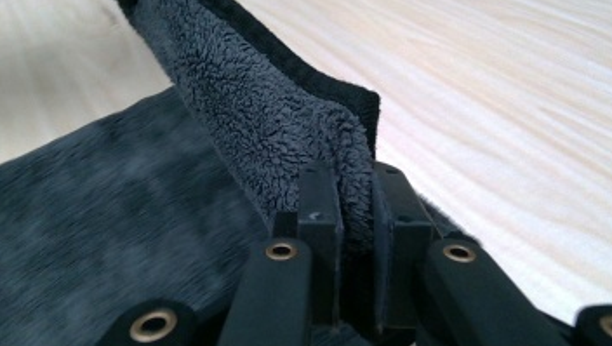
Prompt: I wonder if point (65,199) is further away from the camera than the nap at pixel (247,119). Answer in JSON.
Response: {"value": true}

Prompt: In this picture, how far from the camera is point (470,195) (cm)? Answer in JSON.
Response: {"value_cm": 18.1}

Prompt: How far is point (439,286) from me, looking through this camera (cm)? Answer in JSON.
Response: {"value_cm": 6.2}

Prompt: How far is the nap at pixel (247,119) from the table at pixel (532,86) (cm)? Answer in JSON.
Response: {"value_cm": 19.4}

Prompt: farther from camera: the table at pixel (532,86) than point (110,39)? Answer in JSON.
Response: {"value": false}

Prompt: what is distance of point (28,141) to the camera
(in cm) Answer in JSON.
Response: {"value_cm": 23.6}

